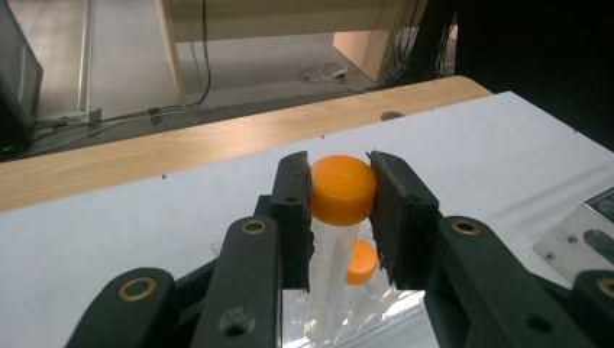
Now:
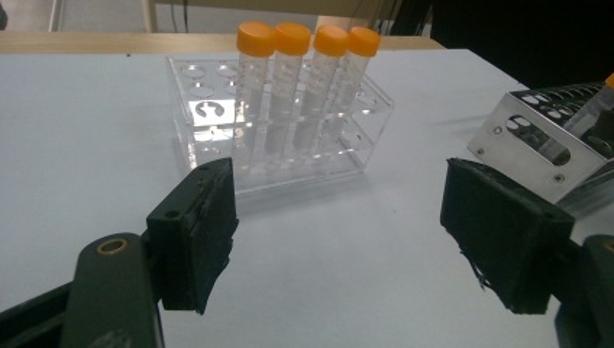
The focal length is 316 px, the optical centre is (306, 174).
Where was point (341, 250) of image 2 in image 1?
out of view
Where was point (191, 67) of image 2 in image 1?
hidden
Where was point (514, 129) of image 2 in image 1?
[594, 244]
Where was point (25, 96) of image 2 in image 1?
[72, 257]
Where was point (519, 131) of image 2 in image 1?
[600, 246]
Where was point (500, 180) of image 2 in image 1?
on the gripper
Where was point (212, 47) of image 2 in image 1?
[243, 137]
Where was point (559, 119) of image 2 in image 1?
out of view
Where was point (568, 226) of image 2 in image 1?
on the gripper
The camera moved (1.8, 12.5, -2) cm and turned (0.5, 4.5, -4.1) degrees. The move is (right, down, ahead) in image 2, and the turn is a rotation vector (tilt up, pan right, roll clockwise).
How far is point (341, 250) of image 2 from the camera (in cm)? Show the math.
Same point in image 1: out of view, so can't triangulate
Estimated depth ≈ 22.6 cm
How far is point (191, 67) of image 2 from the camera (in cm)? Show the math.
Same point in image 1: hidden, so can't triangulate
Estimated depth ≈ 22.4 cm
